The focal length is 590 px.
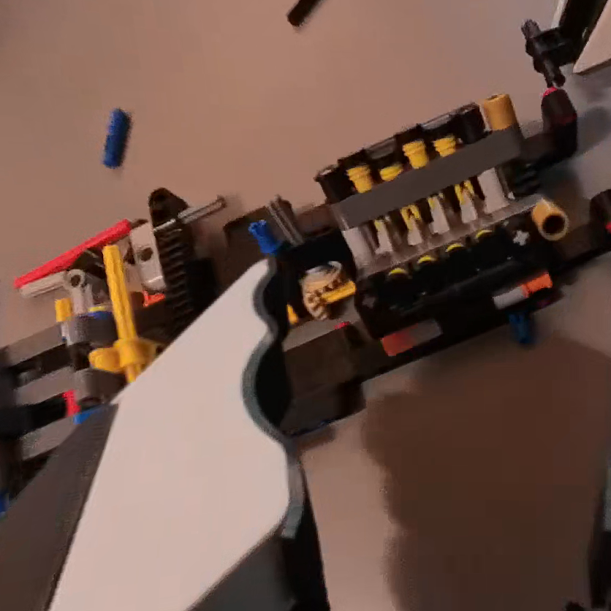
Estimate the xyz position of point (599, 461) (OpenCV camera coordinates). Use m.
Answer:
(0.075, 0.040, 0.135)

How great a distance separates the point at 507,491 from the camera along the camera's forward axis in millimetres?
144

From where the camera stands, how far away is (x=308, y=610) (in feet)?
0.501

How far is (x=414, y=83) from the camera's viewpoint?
0.201 meters

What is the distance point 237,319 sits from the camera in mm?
114

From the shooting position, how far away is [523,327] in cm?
15.1

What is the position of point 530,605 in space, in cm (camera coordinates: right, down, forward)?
(5.5, 7.3, 13.3)

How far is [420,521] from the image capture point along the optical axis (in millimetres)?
152

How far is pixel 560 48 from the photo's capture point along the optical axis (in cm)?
15.2

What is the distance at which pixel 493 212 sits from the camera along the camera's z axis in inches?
5.84

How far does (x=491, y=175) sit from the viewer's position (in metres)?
0.151
